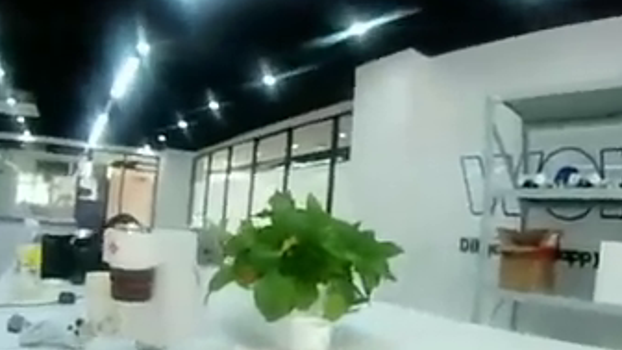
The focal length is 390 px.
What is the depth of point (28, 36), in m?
2.92
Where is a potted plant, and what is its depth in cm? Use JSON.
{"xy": [313, 265], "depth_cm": 69.4}
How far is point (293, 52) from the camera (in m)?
3.72
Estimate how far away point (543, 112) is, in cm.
205.4
